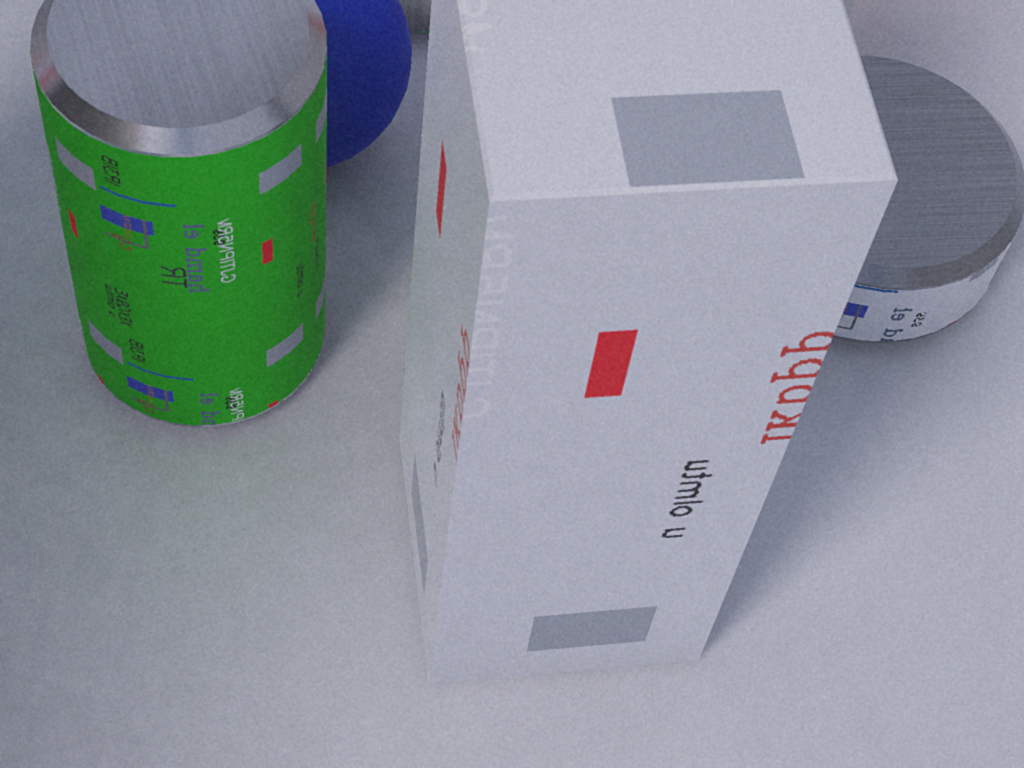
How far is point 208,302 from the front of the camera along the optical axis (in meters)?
0.45

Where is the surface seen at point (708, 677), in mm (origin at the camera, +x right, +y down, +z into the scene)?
(50, 75, 479)

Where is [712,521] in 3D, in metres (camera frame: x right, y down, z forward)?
(0.044, 0.030, 0.415)

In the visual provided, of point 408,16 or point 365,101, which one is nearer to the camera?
point 365,101

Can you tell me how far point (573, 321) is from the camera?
0.34 m

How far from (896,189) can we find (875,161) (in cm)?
21.5

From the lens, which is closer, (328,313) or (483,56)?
(483,56)

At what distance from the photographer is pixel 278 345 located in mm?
483

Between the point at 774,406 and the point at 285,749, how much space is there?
0.16 metres

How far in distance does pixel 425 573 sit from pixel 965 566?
0.490 feet

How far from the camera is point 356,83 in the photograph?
0.51 metres

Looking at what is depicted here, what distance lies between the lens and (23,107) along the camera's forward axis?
1.835 ft

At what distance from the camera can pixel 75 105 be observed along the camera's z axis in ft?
1.34

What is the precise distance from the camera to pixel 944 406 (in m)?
0.53

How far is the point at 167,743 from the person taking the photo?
0.46 metres

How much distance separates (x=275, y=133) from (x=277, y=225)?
0.03 m

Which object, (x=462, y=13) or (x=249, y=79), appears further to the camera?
(x=249, y=79)
